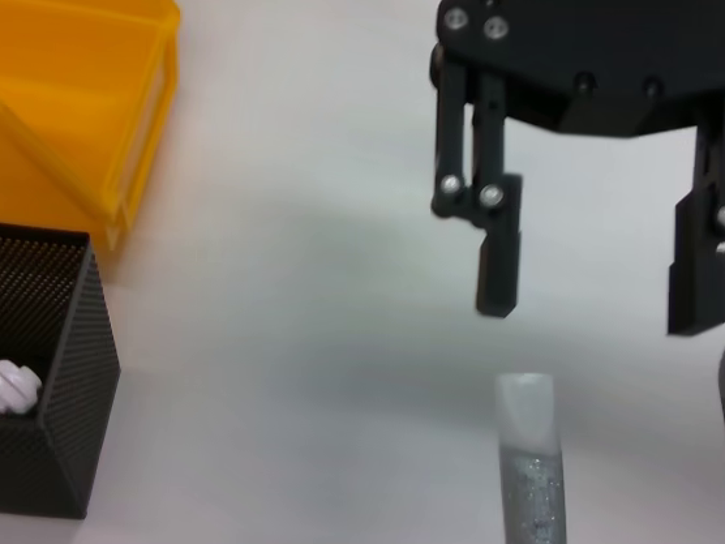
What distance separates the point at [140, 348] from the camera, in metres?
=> 0.378 m
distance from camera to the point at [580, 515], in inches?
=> 14.4 in
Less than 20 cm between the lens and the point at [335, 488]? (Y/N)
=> N
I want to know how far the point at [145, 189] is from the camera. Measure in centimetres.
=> 43.0 cm
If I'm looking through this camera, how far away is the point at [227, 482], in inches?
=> 13.7 in
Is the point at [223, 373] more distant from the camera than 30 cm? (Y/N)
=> Y
